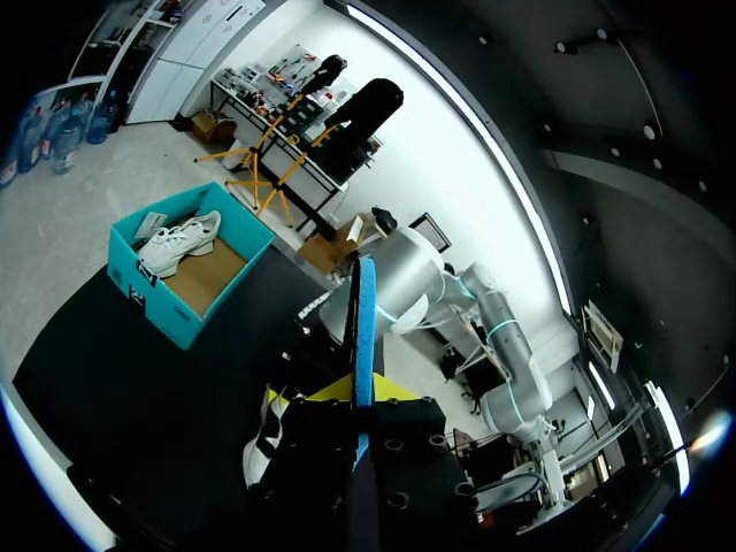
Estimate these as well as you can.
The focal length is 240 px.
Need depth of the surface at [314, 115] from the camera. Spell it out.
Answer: two hundred seventeen centimetres
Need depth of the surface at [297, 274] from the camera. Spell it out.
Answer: ninety-five centimetres
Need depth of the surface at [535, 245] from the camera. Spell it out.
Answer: three hundred twelve centimetres
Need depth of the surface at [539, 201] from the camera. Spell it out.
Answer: two hundred forty-five centimetres
